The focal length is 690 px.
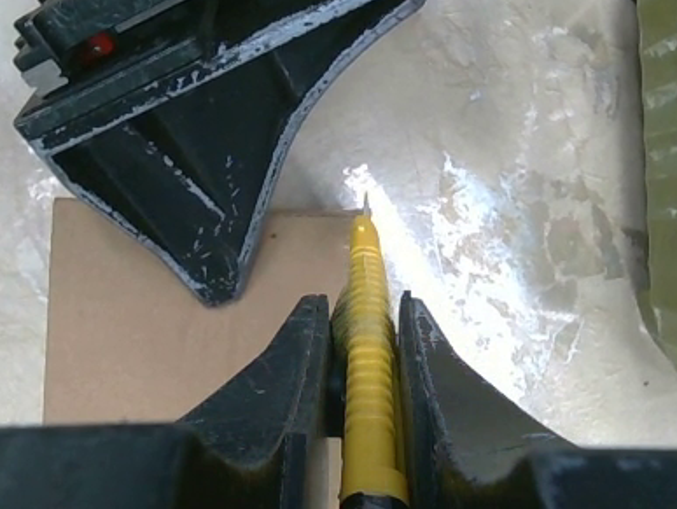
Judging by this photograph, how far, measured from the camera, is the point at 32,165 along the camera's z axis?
27.4cm

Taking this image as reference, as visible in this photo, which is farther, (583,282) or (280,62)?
(583,282)

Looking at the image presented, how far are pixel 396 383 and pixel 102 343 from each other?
0.15 metres

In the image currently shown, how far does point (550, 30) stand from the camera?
287mm

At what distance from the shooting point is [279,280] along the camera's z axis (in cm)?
22.3

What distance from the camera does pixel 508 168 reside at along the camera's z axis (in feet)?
0.95

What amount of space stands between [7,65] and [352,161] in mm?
141

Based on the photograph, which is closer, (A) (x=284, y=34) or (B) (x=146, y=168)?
(A) (x=284, y=34)

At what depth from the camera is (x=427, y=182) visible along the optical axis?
0.29m

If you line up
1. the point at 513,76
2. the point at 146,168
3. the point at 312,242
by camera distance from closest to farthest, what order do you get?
the point at 146,168 → the point at 312,242 → the point at 513,76

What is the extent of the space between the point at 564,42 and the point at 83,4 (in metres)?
0.21

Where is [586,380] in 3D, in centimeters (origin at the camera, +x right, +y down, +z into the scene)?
(10.8, 5.5, 29.7)

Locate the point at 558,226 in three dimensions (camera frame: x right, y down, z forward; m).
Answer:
(0.095, -0.012, 0.292)

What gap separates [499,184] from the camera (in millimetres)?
289

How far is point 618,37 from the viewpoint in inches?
11.41

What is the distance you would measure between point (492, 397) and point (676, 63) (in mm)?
192

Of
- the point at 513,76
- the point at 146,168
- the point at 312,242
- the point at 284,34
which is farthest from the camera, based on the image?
the point at 513,76

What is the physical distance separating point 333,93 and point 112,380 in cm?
13.9

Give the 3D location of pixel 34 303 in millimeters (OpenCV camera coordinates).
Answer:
(-120, 19, 278)

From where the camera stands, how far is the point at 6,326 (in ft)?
0.91

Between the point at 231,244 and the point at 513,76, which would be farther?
the point at 513,76

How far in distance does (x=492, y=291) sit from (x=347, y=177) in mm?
78

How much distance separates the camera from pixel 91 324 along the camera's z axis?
0.22 metres
